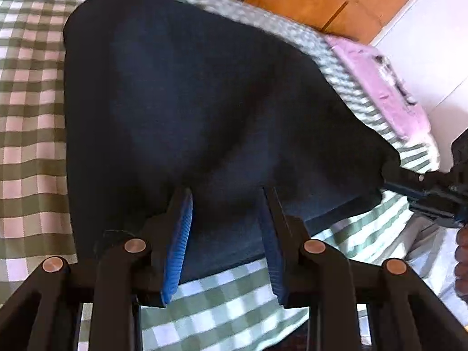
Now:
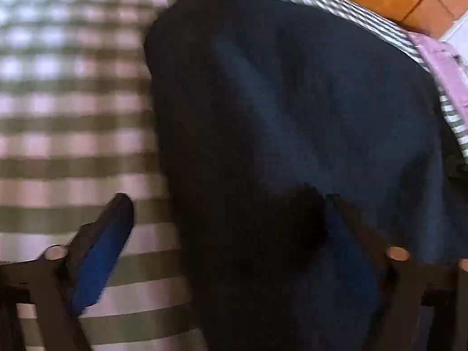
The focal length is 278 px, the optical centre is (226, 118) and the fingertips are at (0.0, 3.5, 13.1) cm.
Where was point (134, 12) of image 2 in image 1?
[61, 15]
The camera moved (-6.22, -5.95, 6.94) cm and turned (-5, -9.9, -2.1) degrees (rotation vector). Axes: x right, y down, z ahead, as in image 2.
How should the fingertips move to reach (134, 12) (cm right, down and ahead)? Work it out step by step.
In image 1: (61, 15)
Lens distortion: too large to triangulate
Depth ≈ 21.4 cm
Right of the camera ≈ -7.8 cm
Down from the camera ≈ -9.0 cm
From the fingertips = (right, down, depth) − fingertips = (-7.8, -9.0, 21.4) − (0.0, 3.5, 13.1) = (-7.8, -12.5, 8.3) cm
Between the fingers? no
